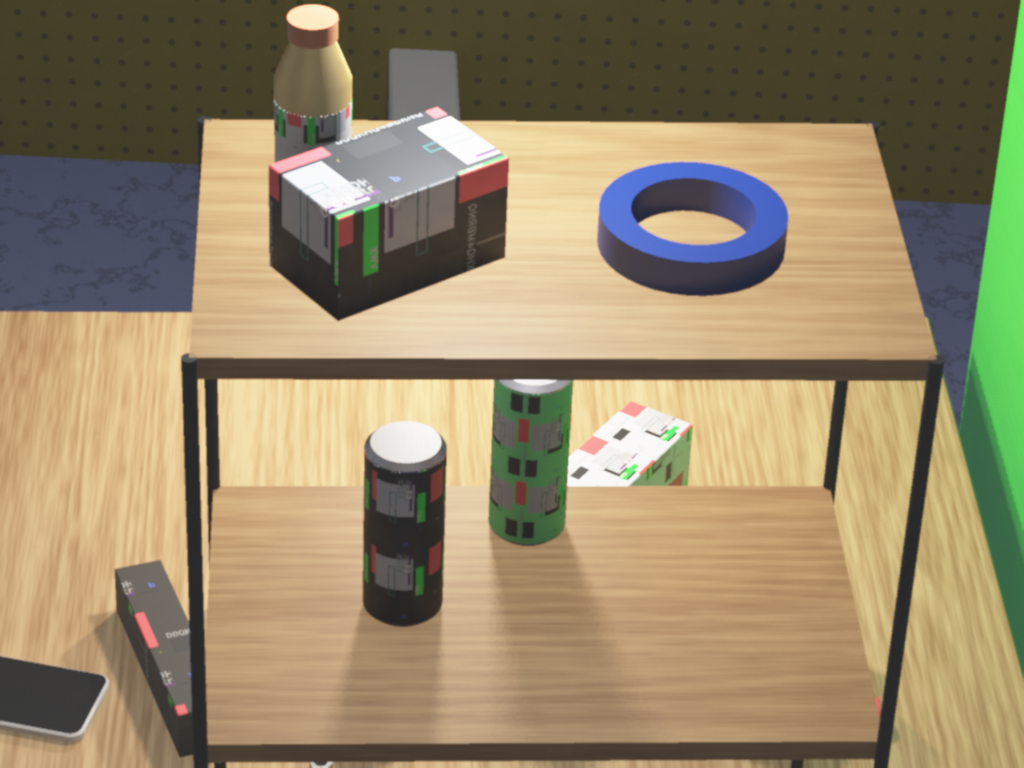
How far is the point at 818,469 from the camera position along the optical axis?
108.00 inches

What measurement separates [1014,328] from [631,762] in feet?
2.01

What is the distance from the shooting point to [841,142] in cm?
201.8

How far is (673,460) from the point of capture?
2.52 m

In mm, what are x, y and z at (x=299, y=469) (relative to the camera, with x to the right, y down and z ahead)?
(-184, 74, 2717)

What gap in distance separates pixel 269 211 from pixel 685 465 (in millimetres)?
766

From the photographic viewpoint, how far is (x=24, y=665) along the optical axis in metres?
2.48

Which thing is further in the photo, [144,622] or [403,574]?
[144,622]

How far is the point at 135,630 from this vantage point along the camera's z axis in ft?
8.16

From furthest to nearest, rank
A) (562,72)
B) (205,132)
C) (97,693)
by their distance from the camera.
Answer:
1. (562,72)
2. (97,693)
3. (205,132)

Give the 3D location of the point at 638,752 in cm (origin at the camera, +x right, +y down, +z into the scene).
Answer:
(8.0, 23.2, 198.4)

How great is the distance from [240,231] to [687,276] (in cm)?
27.4

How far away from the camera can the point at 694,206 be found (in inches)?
76.40

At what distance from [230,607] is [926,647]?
709mm

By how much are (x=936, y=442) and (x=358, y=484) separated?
1.690 ft

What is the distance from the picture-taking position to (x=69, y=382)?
2.81m

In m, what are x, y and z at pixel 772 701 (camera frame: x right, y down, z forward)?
(0.167, 0.204, 2.016)

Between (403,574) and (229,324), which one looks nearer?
(229,324)

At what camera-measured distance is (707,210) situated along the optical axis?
194.0cm

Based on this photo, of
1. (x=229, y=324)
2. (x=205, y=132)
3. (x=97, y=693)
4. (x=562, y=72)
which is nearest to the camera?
(x=229, y=324)

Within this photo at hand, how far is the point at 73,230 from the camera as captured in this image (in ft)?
15.19

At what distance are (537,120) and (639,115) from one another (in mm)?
153
